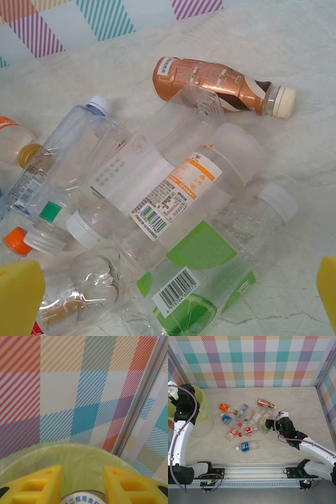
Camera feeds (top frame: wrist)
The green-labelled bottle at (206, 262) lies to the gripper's right.
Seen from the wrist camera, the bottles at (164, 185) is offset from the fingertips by 0.011 meters left.
